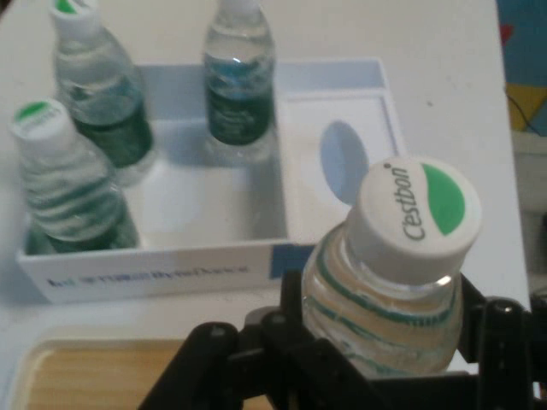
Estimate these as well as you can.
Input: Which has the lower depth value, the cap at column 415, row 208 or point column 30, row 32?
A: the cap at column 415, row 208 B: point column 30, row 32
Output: A
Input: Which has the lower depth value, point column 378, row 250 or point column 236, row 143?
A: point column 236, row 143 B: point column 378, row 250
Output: B
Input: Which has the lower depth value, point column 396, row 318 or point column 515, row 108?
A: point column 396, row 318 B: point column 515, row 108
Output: A
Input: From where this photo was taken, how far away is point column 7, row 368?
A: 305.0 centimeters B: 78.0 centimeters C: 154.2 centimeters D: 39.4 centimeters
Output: D
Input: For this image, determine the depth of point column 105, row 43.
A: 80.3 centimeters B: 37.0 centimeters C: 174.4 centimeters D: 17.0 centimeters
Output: B
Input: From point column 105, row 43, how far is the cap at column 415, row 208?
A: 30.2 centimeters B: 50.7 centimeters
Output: A
